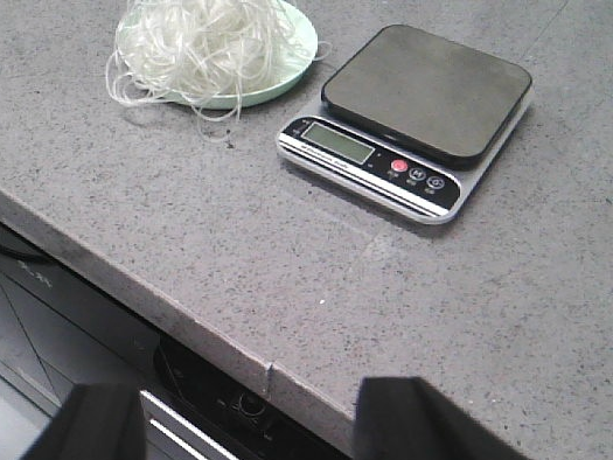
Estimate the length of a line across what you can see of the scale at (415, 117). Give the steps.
True span: about 14.1 cm
Opposite edges: (333, 76), (492, 160)
Span in pixels = sqrt((492 - 333)^2 + (160 - 76)^2) = 180 px
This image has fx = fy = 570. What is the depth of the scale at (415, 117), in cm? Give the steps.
Depth = focal length * true span / span in pixels = 570 * 14.1 / 180 = 44.6 cm
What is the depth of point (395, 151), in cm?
44.0
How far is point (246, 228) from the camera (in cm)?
41.8
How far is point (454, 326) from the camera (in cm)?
37.2
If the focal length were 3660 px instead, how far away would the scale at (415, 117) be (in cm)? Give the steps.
Depth = focal length * true span / span in pixels = 3660 * 14.1 / 180 = 286.7 cm
